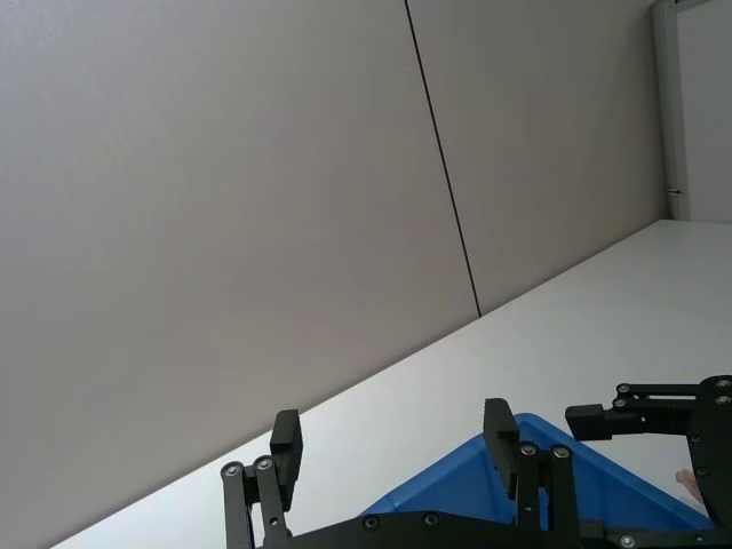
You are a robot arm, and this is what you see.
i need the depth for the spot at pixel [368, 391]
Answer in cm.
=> 56.2 centimeters
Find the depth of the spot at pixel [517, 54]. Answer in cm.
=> 61.7 centimeters
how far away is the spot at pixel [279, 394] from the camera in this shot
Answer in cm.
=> 55.2 centimeters
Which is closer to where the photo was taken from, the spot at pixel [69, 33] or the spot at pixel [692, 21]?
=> the spot at pixel [69, 33]
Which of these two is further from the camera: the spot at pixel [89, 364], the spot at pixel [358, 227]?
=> the spot at pixel [358, 227]
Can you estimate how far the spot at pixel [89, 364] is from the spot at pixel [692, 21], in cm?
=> 89.3 centimeters
